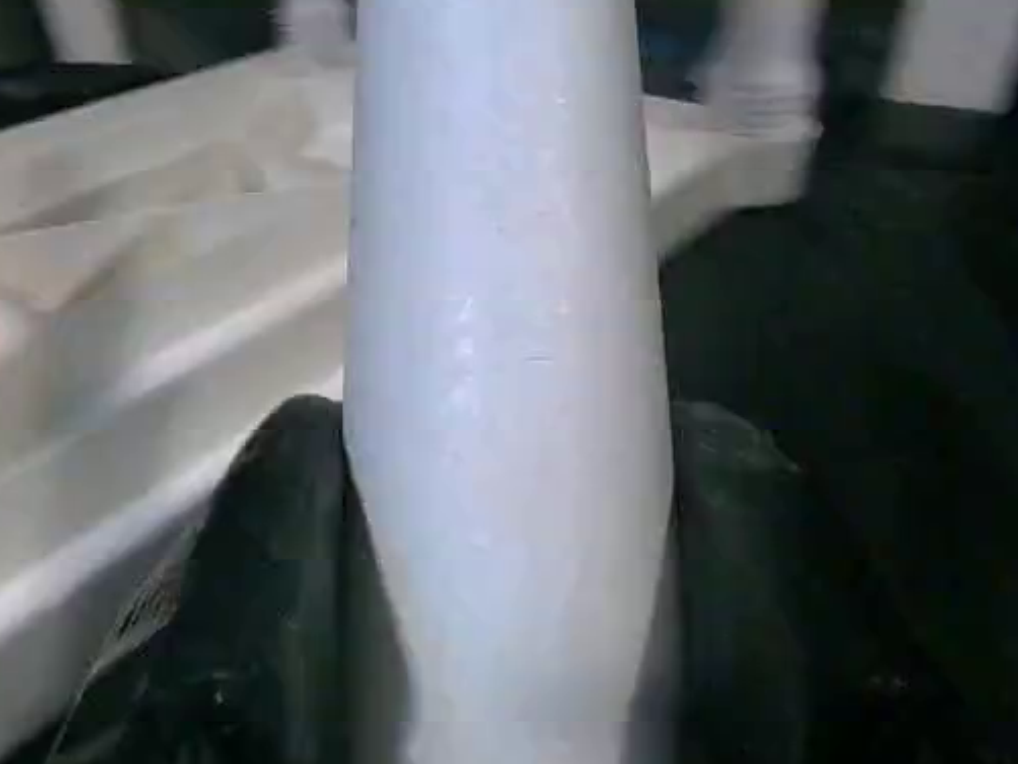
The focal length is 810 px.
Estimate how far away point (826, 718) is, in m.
0.061
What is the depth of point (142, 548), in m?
0.200
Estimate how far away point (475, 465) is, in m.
0.085
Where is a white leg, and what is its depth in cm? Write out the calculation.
Location: (501, 347)
Endpoints: (345, 364), (664, 364)
Size in the image = 664 − 345 = 319 px
Actual size ≈ 3.7 cm
Depth = focal length × actual size / size in the image = 810 × 3.7 / 319 = 9.4 cm
